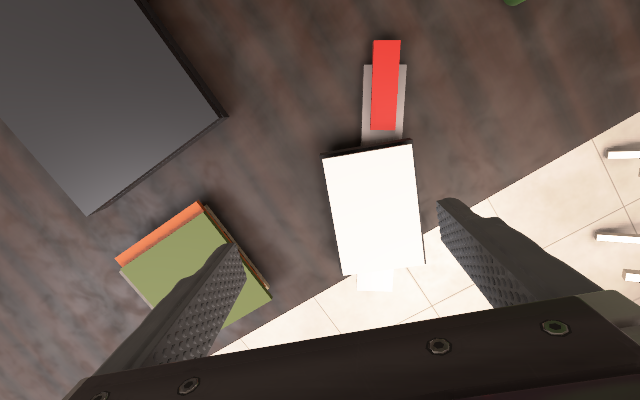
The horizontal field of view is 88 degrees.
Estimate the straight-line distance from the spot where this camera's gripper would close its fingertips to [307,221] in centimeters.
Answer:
18.7

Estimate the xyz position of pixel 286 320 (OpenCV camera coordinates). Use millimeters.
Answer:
(-132, 475, 1316)

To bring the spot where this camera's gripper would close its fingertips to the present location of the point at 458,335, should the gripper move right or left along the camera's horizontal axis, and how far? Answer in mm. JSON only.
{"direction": "right", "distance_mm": 17}

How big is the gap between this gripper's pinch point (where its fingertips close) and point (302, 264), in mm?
209

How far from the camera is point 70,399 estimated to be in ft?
0.239

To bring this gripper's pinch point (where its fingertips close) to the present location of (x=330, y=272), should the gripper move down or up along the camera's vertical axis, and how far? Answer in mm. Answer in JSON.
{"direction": "down", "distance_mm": 61}

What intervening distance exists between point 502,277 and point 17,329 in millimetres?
575

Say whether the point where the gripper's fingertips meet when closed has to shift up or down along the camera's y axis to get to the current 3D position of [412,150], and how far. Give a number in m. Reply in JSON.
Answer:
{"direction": "up", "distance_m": 0.070}

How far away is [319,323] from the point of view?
1311 mm

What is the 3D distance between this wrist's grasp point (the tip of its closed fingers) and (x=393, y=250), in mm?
169

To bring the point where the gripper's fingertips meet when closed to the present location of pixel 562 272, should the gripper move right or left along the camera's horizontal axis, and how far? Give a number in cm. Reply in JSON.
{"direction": "right", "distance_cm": 5.7}

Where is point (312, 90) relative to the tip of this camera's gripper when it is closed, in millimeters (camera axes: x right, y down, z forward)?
(-17, -132, 148)

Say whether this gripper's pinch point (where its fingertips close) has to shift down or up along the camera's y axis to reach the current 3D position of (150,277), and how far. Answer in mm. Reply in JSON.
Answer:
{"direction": "down", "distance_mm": 62}

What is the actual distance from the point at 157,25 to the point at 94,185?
169 millimetres

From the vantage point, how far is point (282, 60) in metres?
0.326

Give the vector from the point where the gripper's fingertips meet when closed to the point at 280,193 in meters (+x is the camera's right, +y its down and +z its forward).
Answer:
(-0.052, -0.030, 0.179)

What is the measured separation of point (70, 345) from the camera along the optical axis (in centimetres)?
43.5

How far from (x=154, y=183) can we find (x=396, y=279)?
1038mm

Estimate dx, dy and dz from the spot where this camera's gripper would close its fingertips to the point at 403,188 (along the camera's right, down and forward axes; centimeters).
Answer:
(7.1, -3.4, 13.6)

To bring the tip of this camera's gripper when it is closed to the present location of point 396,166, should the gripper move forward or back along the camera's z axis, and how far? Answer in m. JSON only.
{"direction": "forward", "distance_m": 0.131}
